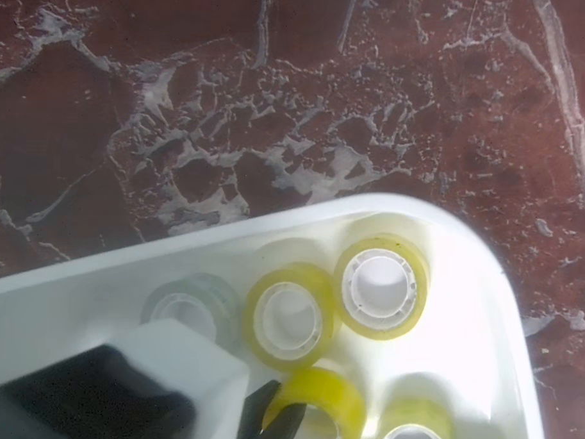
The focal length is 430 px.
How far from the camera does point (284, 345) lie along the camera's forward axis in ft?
0.733

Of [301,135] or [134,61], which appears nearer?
[301,135]

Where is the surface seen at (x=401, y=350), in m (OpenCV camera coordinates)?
(0.056, 0.062, 0.214)

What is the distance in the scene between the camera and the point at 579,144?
174 mm

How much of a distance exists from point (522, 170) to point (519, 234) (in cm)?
2.9

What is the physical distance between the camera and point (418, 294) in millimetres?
190

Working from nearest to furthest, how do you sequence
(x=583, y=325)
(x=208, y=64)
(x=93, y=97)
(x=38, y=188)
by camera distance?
(x=583, y=325) < (x=208, y=64) < (x=93, y=97) < (x=38, y=188)

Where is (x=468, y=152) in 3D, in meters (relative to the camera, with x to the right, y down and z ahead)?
(0.084, -0.030, 0.193)

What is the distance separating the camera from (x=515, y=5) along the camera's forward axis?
0.178 meters

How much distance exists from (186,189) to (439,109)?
13.8 cm

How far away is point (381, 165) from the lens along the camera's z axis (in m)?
0.210

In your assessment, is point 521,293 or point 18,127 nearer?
point 521,293

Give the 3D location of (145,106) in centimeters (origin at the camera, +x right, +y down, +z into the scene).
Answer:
(-7.2, -5.5, 25.3)

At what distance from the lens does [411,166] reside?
8.05 inches

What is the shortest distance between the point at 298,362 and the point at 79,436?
119 millimetres

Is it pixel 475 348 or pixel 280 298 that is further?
pixel 280 298

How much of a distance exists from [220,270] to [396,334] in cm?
10.1

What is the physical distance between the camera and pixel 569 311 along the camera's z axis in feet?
0.601

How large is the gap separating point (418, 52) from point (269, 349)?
152 millimetres

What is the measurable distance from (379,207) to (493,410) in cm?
12.4

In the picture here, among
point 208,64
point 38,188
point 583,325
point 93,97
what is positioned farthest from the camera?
point 38,188

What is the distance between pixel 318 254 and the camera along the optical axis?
0.225 meters

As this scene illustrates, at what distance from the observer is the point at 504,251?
19.2 cm
